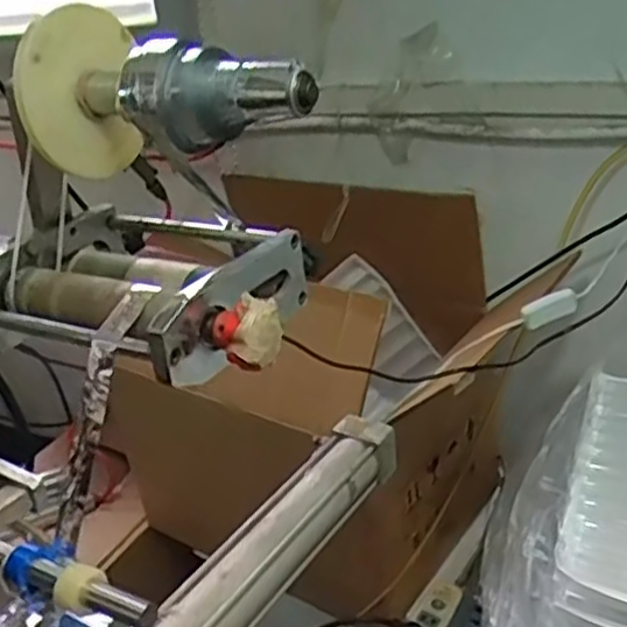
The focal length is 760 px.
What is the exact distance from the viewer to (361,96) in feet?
3.475

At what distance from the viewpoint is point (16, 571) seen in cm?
40.0

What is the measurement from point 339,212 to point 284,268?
63.1 centimetres

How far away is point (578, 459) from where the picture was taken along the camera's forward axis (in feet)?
2.326

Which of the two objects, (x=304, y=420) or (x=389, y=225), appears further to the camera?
(x=389, y=225)

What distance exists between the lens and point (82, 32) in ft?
1.489

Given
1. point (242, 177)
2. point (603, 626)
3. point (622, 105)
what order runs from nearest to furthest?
point (603, 626) → point (622, 105) → point (242, 177)

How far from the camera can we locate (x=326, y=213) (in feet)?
3.652

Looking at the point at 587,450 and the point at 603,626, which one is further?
the point at 587,450

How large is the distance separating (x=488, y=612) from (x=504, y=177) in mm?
608

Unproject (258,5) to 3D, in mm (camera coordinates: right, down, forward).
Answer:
(-78, -439, 1099)

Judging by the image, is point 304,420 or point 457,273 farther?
point 457,273

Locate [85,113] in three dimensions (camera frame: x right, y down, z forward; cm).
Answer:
(-13.8, -12.1, 47.2)

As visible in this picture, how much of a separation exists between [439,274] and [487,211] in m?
0.154

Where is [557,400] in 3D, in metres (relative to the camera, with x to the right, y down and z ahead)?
(0.343, 0.122, 1.045)

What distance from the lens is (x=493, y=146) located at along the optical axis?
1010 mm

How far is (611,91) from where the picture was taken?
0.919 meters

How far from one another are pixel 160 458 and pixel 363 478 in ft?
1.527

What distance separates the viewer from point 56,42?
0.442 m

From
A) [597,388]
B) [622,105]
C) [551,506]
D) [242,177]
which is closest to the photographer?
[551,506]

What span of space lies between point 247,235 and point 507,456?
2.561ft

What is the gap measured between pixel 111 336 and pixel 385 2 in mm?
699

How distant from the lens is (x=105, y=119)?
47.7 cm
